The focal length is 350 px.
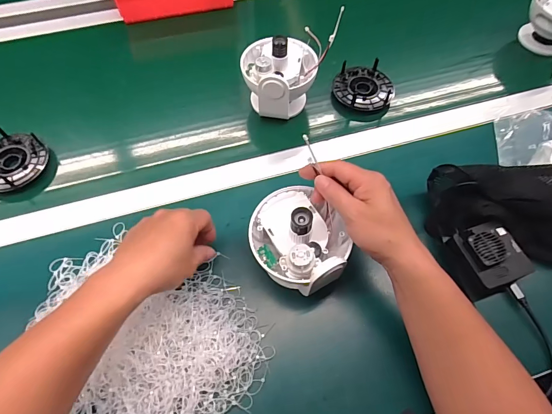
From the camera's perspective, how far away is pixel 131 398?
36.9 centimetres

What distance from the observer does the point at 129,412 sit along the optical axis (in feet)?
1.202

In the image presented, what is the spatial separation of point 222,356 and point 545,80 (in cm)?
77.6

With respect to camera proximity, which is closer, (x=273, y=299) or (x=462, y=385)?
(x=462, y=385)

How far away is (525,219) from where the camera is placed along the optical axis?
1.524 feet

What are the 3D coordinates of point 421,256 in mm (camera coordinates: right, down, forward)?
(142, 48, 341)

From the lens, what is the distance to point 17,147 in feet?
1.731

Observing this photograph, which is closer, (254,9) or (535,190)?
(535,190)

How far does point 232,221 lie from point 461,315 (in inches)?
11.55

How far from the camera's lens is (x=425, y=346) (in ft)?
1.179

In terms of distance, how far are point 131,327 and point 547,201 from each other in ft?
1.750

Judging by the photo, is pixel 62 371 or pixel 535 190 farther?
pixel 535 190

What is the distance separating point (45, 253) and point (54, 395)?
238 millimetres

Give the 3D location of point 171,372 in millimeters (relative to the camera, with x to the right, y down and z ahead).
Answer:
(-113, 179, 378)

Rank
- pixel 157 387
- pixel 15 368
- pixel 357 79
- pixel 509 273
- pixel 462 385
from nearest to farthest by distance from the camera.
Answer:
pixel 15 368
pixel 462 385
pixel 157 387
pixel 509 273
pixel 357 79

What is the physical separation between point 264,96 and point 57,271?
36.8 cm

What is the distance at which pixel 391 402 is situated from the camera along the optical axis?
39.6 centimetres

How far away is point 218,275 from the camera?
452 mm

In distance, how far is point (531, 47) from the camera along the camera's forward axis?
0.652 m

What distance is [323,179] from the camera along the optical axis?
38.7 centimetres

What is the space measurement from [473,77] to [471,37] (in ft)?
0.262

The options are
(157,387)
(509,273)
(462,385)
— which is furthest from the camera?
(509,273)

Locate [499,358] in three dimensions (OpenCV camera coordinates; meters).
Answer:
(0.206, 0.140, 0.324)
